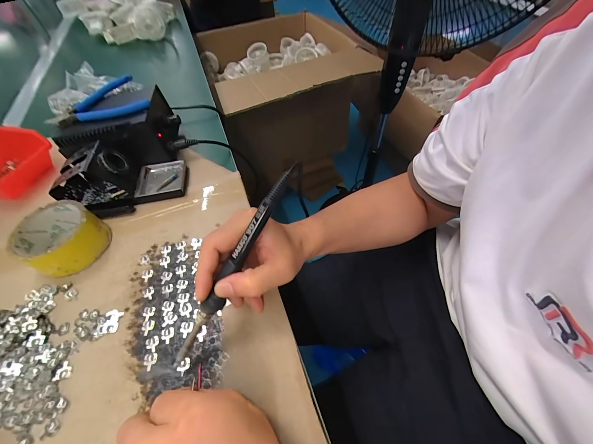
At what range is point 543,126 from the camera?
0.655 ft

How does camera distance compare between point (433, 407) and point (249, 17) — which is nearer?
point (433, 407)

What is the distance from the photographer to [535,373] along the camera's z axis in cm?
24.5

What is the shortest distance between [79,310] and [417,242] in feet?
1.52

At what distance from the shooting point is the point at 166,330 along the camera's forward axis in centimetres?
27.5

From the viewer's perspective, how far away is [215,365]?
0.829ft

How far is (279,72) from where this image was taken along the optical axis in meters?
0.83

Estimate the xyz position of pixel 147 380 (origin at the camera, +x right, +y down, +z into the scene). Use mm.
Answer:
(-144, 154, 249)

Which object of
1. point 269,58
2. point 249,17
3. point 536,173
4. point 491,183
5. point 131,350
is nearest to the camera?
point 536,173

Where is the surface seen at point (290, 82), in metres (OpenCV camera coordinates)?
(-0.020, -0.444, 0.816)

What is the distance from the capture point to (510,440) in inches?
12.10

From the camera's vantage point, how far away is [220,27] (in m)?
1.22

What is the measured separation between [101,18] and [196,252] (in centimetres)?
110.0

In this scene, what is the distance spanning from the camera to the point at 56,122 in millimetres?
374

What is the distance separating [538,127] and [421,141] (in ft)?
5.27

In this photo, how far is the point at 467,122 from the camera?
26.5cm

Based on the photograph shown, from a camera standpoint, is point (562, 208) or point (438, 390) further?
point (438, 390)

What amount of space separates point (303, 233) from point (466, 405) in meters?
0.32

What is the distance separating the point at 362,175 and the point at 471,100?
2.506 feet

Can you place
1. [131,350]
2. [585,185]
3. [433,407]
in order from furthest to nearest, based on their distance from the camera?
[433,407] → [131,350] → [585,185]

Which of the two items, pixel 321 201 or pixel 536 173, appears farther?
pixel 321 201

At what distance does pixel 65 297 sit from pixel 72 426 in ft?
0.45

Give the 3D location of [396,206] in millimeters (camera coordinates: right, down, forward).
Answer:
(133, -21, 342)
